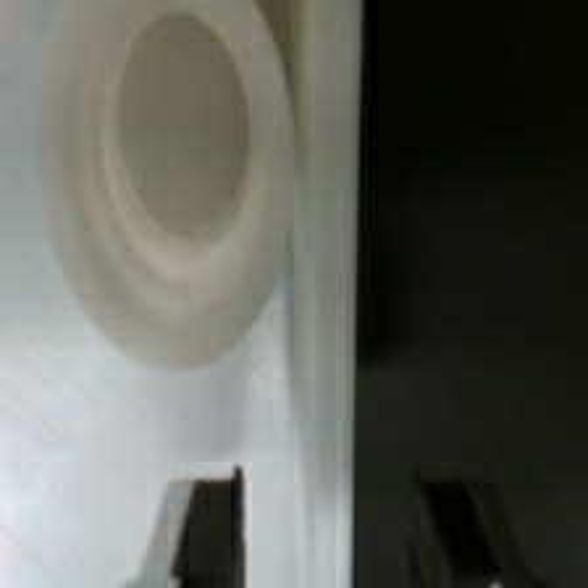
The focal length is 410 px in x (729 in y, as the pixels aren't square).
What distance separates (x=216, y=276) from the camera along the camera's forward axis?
95 millimetres
